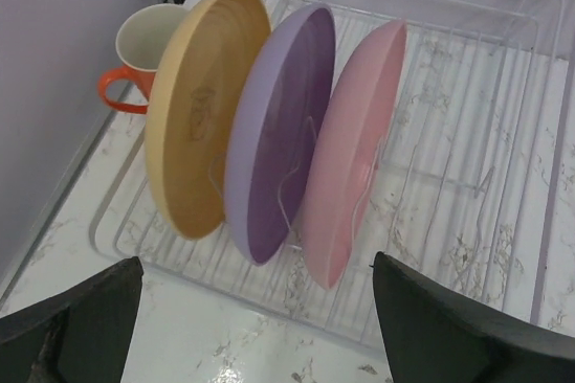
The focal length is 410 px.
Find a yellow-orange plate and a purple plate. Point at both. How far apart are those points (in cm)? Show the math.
Yellow-orange plate: pixel (197, 120), depth: about 33.1 cm
Purple plate: pixel (275, 141), depth: about 30.5 cm
Difference in the image plane: about 6.6 cm
Depth difference = 33.1 - 30.5 = 2.6 cm
Total distance = sqrt(difference in the image plane^2 + depth difference^2) = sqrt(6.6^2 + 2.6^2) = 7.1 cm
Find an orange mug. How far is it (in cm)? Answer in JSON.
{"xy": [144, 52], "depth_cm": 40.5}
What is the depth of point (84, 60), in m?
0.468
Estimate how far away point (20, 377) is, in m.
0.074
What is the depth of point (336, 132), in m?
0.223
